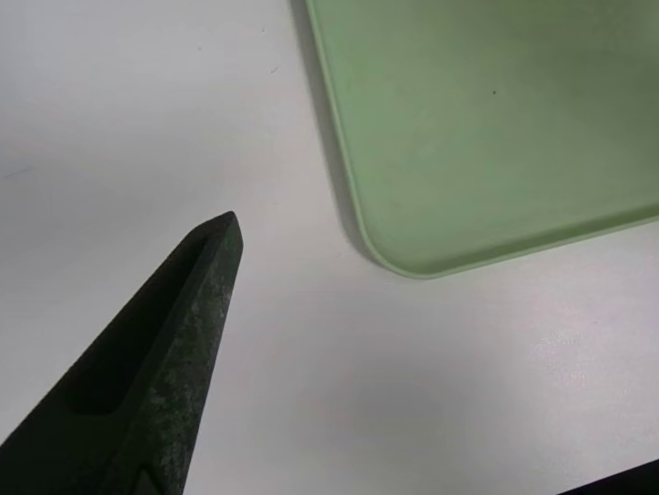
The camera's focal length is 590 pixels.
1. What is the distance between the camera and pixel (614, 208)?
Approx. 31.1 centimeters.
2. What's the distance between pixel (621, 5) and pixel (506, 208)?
Approx. 13.1 centimeters.
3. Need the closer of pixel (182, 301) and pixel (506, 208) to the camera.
Pixel (182, 301).
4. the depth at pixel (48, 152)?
Approx. 29.5 centimeters.
